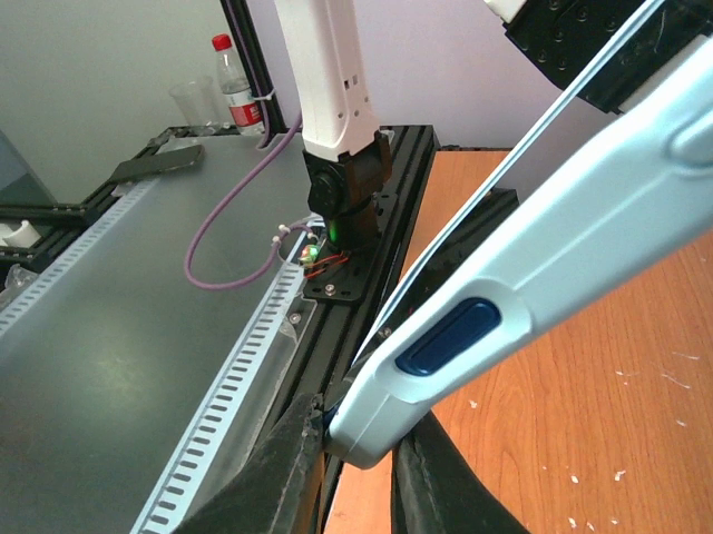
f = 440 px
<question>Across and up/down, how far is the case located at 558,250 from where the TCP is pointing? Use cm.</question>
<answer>Right by 2.2 centimeters, up by 5.2 centimeters.</answer>
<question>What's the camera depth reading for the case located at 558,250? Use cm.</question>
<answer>5.0 centimeters.</answer>
